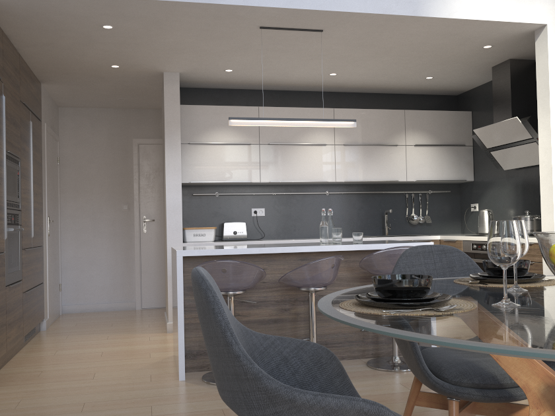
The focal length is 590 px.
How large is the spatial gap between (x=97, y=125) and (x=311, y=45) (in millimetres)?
3426

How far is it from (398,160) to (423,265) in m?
4.04

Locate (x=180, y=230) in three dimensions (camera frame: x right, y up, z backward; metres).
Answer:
(-0.93, -0.21, -5.63)

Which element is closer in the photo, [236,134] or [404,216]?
[236,134]

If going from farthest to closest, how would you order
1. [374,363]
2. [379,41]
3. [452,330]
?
1. [379,41]
2. [374,363]
3. [452,330]

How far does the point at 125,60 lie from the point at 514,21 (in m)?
3.25

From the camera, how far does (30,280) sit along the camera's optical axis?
17.0 feet

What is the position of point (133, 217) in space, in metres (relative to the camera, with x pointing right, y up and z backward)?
(-1.78, -0.12, -7.28)

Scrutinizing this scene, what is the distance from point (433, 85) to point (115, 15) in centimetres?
368

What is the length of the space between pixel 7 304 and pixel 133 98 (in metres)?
3.14

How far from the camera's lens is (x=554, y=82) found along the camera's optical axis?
451cm

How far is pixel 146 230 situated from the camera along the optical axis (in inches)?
287

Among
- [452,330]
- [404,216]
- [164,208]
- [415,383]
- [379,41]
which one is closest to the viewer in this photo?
[452,330]

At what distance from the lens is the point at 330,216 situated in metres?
4.47

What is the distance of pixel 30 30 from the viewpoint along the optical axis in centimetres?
440

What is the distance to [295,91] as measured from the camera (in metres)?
6.55

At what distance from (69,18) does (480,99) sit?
440 cm

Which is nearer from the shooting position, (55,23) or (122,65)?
(55,23)

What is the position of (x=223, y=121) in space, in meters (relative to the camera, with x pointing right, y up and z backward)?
(-0.55, 0.89, -6.04)

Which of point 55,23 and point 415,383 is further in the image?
point 55,23

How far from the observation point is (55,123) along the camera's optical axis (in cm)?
689

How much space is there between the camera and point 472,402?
2216 mm

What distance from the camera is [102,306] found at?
7.15 meters
